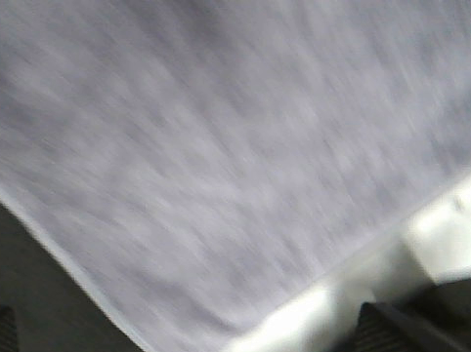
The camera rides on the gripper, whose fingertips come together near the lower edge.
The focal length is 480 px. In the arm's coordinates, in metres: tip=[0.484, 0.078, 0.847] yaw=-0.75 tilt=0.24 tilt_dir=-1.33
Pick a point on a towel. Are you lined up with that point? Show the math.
Towel: pixel (197, 146)
Going straight down, the gripper lands at: (133, 166)
Gap right in the image ~ 0.029 m
Gap up in the image ~ 0.008 m
Image right, in the arm's axes = (cos(yaw), sin(yaw)) = (cos(-0.75), sin(-0.75)) = (0.732, -0.682)
Image up, in the arm's axes = (-sin(yaw), cos(yaw)) = (0.682, 0.732)
Move = gap right * image right + gap up * image up = 0.029 * (0.732, -0.682) + 0.008 * (0.682, 0.732) = (0.027, -0.014) m
Goal = tip + move = (0.484, 0.078) + (0.027, -0.014) = (0.511, 0.064) m
Distance to move = sqrt(0.027**2 + (-0.014)**2) = 0.030 m
Lined up (within 0.02 m)? 0.030 >= 0.02, so no
